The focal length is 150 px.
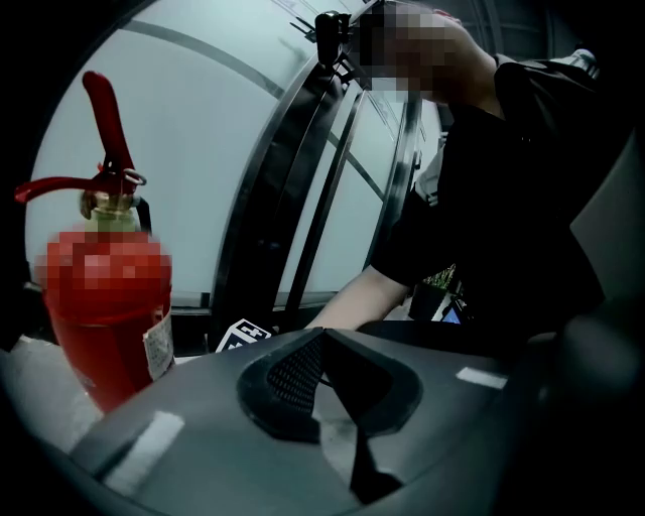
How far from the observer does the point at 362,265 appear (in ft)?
3.17

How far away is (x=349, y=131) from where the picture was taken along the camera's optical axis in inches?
18.31

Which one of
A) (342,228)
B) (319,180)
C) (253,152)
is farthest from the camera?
(342,228)

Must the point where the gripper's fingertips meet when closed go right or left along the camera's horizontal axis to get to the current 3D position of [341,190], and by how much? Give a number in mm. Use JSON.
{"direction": "right", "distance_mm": 76}

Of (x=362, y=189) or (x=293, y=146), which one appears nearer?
(x=293, y=146)

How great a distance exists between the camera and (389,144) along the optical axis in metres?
0.85

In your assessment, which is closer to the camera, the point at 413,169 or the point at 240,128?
the point at 240,128

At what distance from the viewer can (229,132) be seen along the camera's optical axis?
289mm

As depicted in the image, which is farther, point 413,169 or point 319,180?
point 413,169

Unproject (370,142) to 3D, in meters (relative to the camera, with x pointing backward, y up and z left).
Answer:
(-0.703, 0.628, -0.264)

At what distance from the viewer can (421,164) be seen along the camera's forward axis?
119.8 centimetres

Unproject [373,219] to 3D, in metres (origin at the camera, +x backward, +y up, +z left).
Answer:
(-0.920, 0.235, -0.323)

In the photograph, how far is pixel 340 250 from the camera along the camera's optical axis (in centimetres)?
74.8

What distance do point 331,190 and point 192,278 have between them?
18.99 inches

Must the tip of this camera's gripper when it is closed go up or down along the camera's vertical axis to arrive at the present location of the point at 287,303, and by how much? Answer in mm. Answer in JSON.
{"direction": "down", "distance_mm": 118}

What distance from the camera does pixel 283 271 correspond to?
1.780ft

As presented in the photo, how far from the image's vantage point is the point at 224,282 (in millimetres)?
347

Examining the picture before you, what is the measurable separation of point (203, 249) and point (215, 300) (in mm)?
139

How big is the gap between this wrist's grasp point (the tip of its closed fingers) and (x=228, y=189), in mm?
408

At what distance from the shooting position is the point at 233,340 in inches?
7.93

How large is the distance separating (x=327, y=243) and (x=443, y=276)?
5.127 feet

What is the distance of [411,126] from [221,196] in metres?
1.55

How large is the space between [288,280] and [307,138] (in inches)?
20.77

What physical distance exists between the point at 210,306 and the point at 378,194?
3.315ft

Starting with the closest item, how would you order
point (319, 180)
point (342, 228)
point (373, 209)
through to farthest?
point (319, 180) → point (342, 228) → point (373, 209)

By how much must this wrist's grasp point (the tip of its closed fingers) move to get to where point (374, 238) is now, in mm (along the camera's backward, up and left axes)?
(-876, 174, -341)

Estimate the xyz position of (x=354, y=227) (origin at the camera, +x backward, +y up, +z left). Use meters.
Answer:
(-0.786, 0.154, -0.169)
